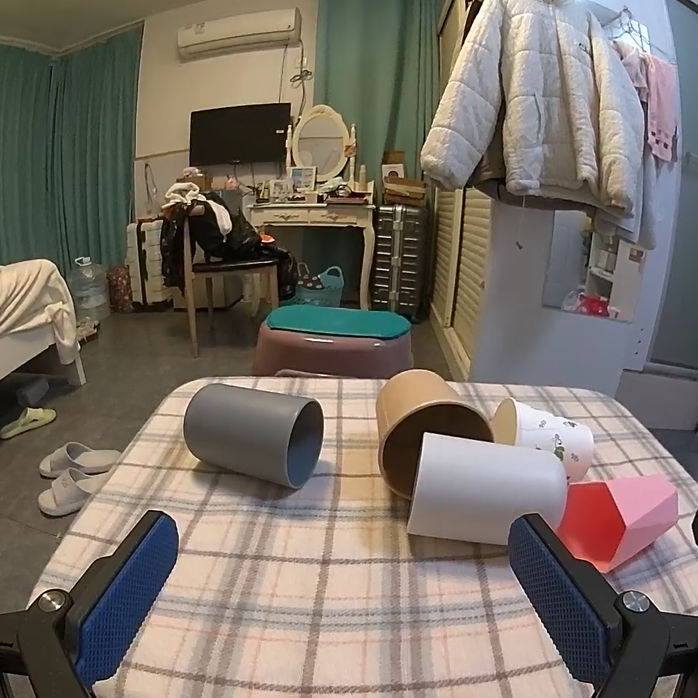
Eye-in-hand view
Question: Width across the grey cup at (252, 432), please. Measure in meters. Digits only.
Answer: 0.066

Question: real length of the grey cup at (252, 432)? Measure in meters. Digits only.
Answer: 0.118

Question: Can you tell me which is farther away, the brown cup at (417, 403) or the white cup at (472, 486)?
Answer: brown cup

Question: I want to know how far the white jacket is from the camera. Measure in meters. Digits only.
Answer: 0.740

